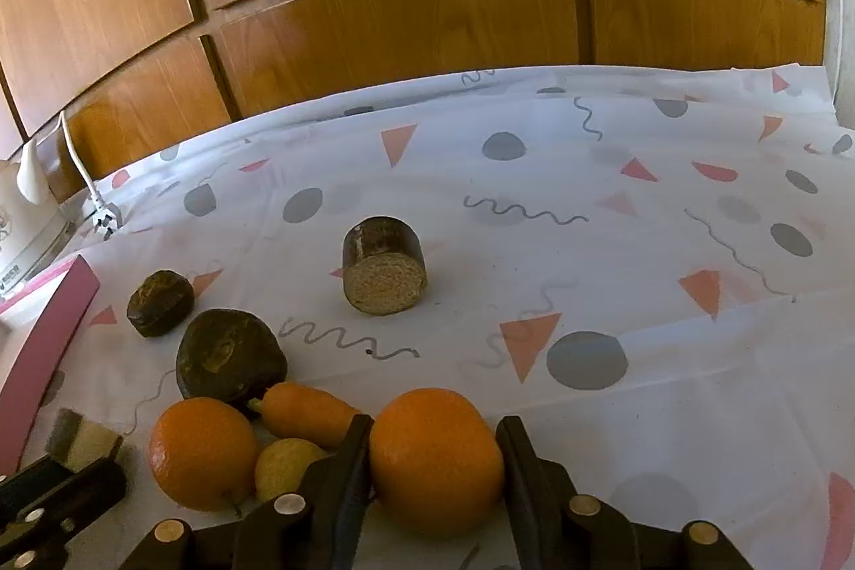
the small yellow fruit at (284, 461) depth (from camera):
10.7 cm
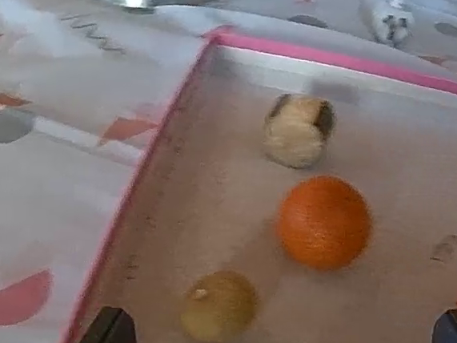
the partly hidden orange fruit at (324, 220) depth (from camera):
18.9 cm
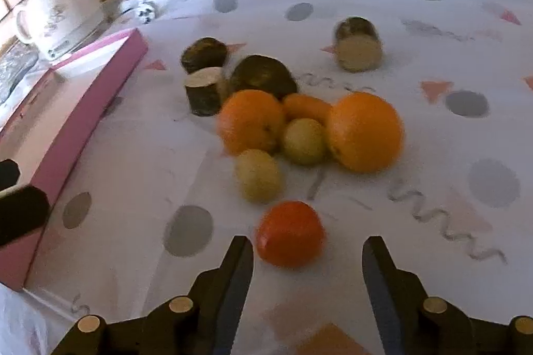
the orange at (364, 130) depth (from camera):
14.7 cm
